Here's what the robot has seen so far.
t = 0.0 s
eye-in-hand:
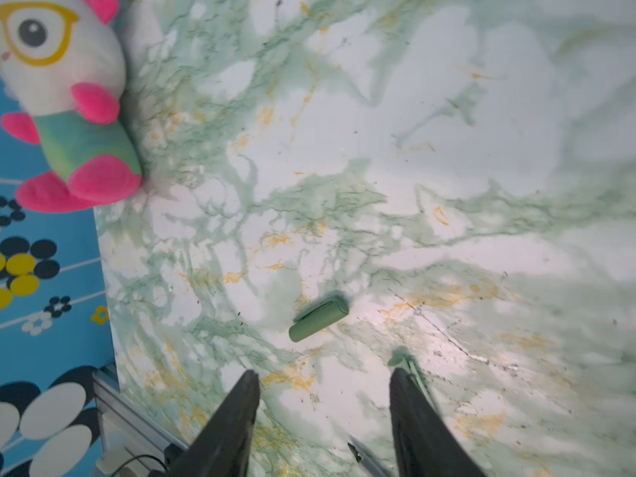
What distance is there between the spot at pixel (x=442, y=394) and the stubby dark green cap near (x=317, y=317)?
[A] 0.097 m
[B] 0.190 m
[A]
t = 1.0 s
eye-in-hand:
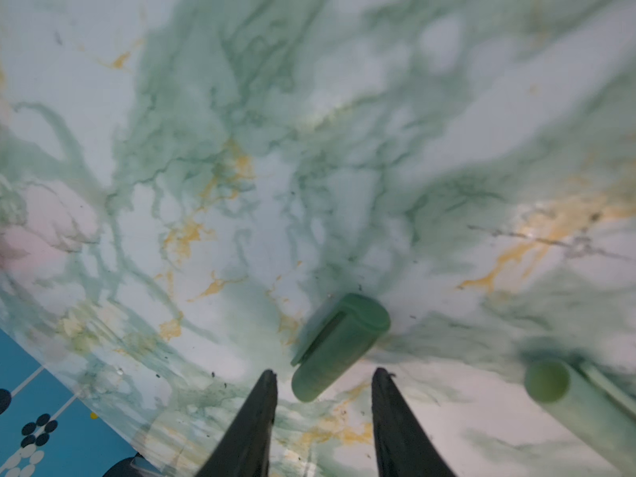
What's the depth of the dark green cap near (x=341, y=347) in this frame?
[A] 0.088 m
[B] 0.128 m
[A]
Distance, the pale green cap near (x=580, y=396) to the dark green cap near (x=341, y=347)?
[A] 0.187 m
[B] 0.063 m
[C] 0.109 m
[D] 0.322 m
[B]
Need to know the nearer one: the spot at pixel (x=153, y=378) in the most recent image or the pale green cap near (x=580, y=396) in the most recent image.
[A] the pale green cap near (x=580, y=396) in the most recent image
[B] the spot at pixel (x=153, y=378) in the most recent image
[A]
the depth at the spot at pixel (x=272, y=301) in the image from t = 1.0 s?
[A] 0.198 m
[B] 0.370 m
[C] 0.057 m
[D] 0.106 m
[D]
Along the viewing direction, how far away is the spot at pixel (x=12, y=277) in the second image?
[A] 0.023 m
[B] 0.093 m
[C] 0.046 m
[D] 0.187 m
[D]
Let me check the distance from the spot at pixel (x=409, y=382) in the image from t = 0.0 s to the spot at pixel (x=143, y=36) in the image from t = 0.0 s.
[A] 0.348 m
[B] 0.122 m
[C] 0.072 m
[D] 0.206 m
[A]
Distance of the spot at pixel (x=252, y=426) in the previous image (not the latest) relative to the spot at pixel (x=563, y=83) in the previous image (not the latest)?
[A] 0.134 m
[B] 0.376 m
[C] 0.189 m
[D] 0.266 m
[C]
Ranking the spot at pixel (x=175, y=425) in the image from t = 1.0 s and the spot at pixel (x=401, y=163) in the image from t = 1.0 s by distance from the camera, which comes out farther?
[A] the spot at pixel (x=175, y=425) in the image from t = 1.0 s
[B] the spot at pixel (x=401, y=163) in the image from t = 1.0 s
[A]
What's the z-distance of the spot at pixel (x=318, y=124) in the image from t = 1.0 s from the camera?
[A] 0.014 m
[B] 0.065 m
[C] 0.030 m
[B]
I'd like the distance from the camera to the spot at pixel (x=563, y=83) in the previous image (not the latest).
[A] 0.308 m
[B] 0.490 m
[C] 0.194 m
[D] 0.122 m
[D]
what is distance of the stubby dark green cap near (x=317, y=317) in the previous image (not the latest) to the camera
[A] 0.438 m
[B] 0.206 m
[B]
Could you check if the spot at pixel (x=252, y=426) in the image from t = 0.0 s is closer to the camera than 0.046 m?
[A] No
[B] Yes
[A]
